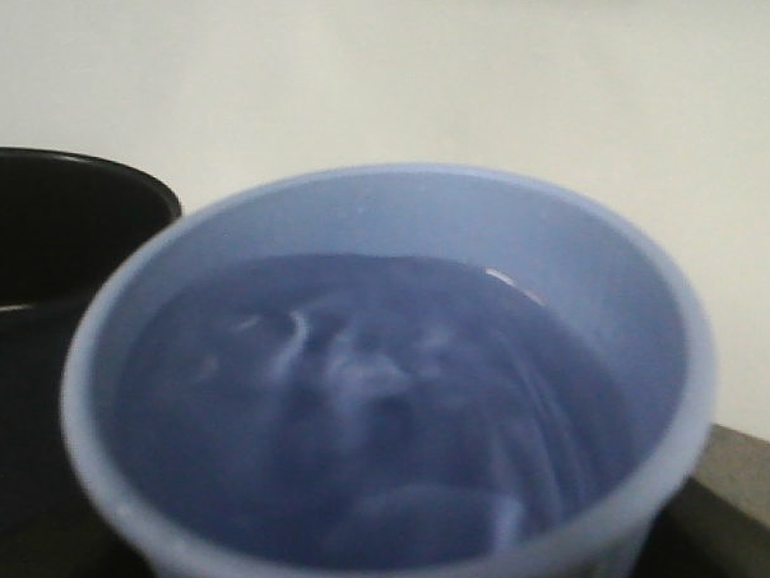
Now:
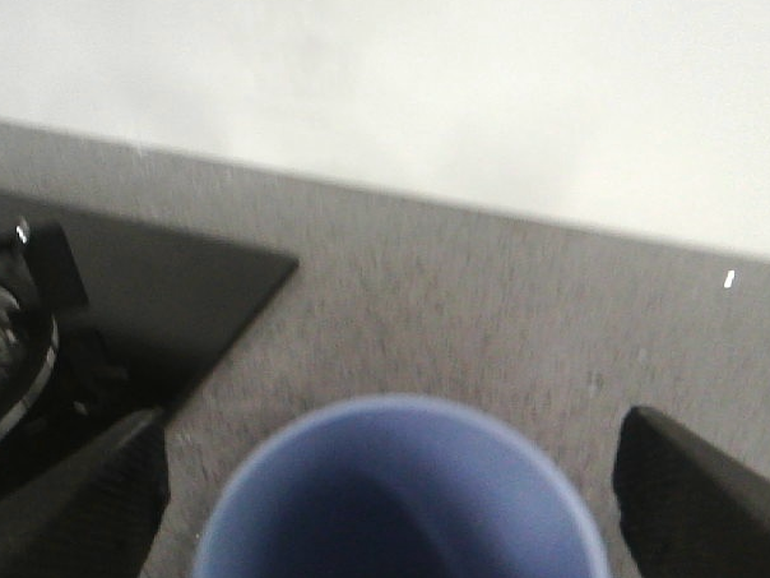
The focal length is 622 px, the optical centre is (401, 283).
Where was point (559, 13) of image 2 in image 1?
[717, 219]
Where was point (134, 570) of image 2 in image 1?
on the gripper
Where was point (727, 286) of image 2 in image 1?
out of view
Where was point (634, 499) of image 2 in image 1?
on the gripper
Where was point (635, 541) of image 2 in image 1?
on the gripper
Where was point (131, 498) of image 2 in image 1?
on the gripper
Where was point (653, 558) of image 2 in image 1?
on the gripper
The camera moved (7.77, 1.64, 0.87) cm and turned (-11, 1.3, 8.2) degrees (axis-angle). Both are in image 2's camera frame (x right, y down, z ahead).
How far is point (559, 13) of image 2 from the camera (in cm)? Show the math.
Match in image 1: (717, 219)
Lens distortion: small
Without the rotation = (717, 219) rotated by (11, -1.3, -8.2) degrees = (692, 50)
Parallax in x = 692 - 559 = 133 px
Pixels from centre = 692 - 401 = 291 px
Depth = (focal length · move right - pixels from centre · move ahead) / parallax = (622 · 7.77 - 291 · 0.87) / 133 = (4832.94 - 253.17) / 133 = 4579.77 / 133 = 34.4 cm
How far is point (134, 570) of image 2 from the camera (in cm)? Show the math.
Match in image 1: it moves with the camera, so can't triangulate
Estimated depth ≈ 9.2 cm
